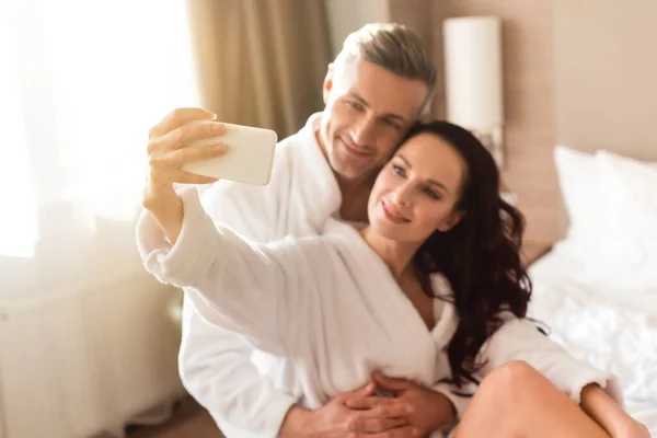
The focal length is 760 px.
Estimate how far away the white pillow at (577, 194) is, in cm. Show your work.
Opposite edges: (571, 149), (578, 256)
Real size: about 37.4 cm
Apparent size = sqrt((578 - 571)^2 + (256 - 149)^2) = 107 px
Depth = focal length * real size / apparent size = 760 * 37.4 / 107 = 265.6 cm
